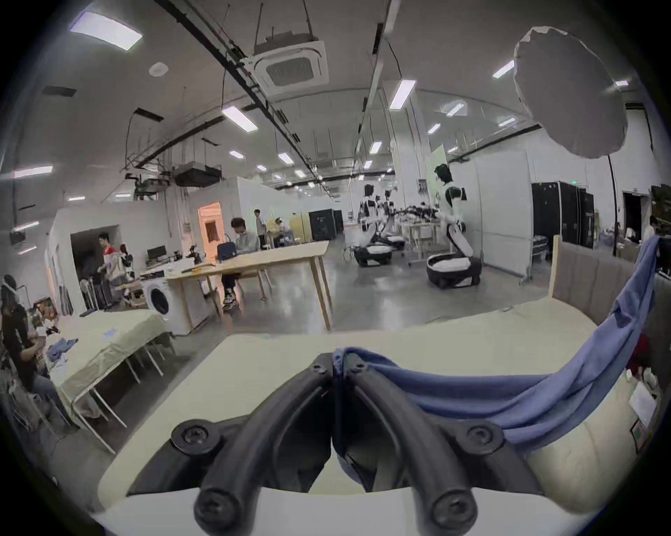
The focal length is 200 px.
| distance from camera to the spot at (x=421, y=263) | 337.6 cm |
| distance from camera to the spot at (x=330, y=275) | 363.2 cm |
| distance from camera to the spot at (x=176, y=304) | 176.1 cm |
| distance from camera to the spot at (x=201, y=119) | 376.0 cm |
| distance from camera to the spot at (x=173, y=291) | 172.6 cm |
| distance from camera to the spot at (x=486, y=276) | 227.5 cm |
